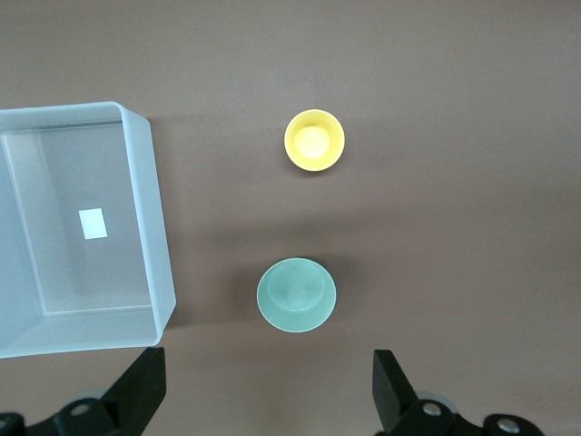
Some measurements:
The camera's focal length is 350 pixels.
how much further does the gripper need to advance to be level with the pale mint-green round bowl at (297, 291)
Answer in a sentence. The axial distance from the jaws to the pale mint-green round bowl at (297, 291) is 40.9 centimeters.
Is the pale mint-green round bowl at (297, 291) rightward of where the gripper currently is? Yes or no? yes
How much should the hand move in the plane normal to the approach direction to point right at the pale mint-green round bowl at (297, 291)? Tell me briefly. The gripper should go 1.6 centimeters right and 8.8 centimeters down.
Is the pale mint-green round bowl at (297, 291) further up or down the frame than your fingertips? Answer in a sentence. In the frame, the pale mint-green round bowl at (297, 291) appears further up.
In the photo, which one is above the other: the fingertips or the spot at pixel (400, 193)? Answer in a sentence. In the photo, the spot at pixel (400, 193) is above the fingertips.
